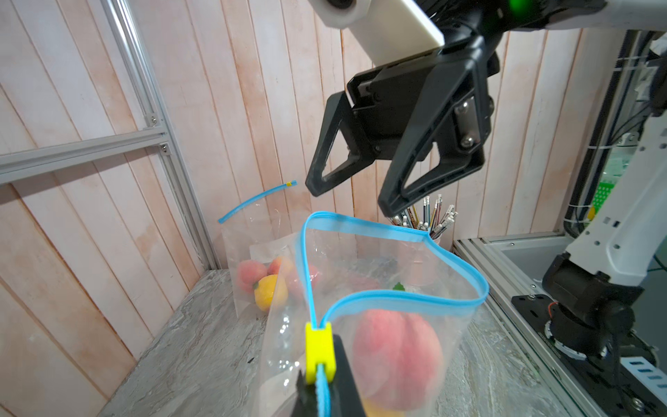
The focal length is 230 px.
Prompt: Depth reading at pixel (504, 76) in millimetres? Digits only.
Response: 508

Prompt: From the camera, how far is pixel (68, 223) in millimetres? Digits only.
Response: 367

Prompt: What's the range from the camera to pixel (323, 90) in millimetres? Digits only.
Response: 533

